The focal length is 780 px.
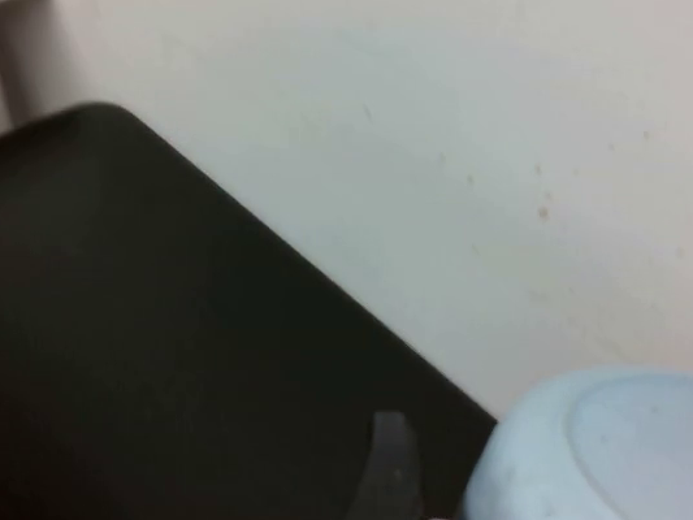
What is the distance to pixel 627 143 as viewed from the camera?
0.314 meters

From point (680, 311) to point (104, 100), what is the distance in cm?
47.2

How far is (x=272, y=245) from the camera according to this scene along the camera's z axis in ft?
1.686

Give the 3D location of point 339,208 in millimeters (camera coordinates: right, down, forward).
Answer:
(-4, -31, 467)

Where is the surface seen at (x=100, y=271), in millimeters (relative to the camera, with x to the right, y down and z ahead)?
(-151, 7, 477)

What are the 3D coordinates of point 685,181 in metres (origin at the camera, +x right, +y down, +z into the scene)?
(0.127, -0.030, 0.304)

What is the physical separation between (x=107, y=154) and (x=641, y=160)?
38.2 centimetres

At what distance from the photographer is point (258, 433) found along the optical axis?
40.2cm

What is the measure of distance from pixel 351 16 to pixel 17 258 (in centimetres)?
25.6

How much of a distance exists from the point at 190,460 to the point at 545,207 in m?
0.209

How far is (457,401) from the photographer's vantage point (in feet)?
1.460

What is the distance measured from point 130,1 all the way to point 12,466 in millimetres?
317

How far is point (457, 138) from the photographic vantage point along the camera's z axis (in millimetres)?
375

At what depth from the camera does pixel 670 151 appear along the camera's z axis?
0.303 meters

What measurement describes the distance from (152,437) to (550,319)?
20.5 cm

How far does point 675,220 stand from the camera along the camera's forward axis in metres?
0.314

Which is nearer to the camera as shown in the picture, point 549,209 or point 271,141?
point 549,209

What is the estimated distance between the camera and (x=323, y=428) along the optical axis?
1.349ft

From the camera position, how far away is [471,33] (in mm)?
341

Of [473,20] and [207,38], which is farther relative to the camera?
[207,38]
